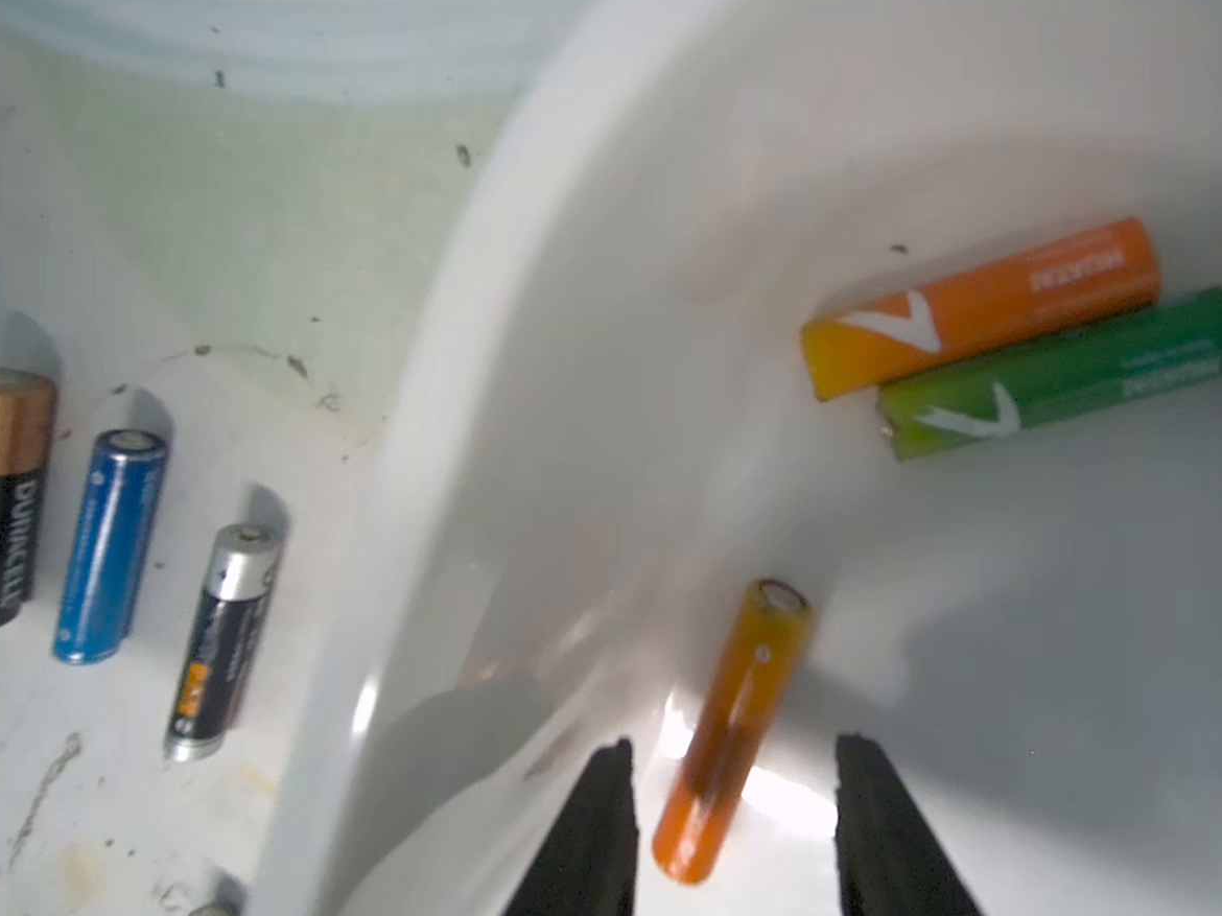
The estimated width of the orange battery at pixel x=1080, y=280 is 1 cm.
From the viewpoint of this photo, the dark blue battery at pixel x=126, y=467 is 13 cm away.
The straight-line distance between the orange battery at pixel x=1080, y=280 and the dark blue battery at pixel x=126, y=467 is 16 cm.
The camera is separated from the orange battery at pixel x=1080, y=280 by 9 cm.
